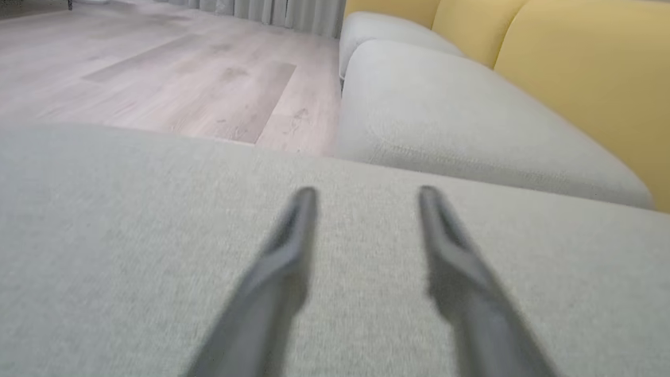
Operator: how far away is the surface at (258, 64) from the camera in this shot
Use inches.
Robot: Looks like 84.9 inches.
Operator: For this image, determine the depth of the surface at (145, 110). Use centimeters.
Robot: Estimated at 136.1 centimeters.
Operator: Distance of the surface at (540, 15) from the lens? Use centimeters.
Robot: 127.5 centimeters, roughly.
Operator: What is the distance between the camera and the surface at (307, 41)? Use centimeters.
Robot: Maybe 305.0 centimeters.
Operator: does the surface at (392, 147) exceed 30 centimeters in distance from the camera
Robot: Yes.
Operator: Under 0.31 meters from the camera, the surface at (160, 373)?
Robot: Yes.
